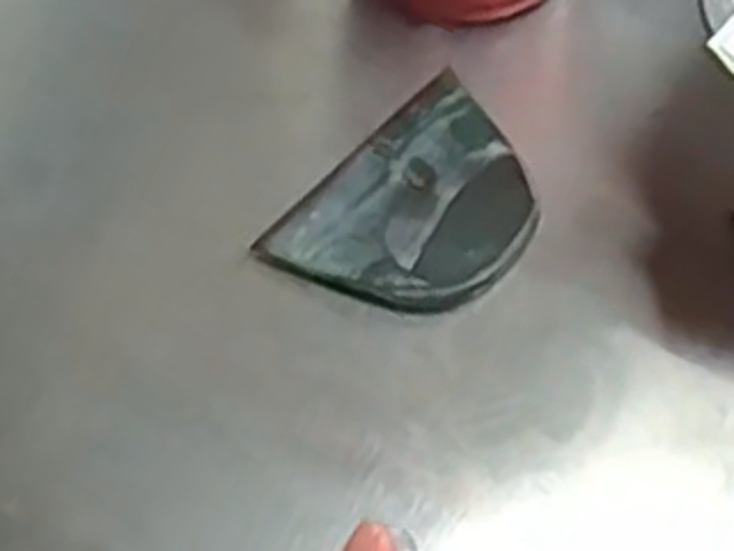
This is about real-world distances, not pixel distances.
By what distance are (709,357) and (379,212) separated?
0.102 m

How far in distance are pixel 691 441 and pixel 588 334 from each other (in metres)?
0.041

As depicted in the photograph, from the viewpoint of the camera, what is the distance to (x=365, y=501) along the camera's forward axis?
34.3 centimetres

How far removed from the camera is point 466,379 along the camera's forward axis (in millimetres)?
362

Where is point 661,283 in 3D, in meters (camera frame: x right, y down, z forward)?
(0.085, 0.002, 0.379)

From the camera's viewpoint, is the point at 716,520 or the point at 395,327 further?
the point at 395,327

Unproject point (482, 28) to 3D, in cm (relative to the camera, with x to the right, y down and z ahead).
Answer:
(3.9, -8.2, 43.6)

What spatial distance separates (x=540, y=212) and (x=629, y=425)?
0.070m

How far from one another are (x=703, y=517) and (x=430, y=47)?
0.586ft

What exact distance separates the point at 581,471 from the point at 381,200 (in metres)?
0.097

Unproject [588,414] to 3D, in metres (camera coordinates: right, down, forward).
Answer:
(0.060, 0.037, 0.357)

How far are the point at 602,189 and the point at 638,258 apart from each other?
0.086 feet

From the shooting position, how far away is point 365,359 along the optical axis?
1.203 ft

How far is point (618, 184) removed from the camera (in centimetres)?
39.9

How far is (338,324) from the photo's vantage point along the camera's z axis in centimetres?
37.3

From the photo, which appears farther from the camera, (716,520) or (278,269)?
(278,269)

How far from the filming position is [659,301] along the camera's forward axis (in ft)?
1.236

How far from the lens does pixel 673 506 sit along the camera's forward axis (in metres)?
0.341

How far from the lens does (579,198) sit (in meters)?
0.393

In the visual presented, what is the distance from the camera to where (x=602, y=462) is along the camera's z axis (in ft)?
1.145

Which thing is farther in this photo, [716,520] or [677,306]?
[677,306]
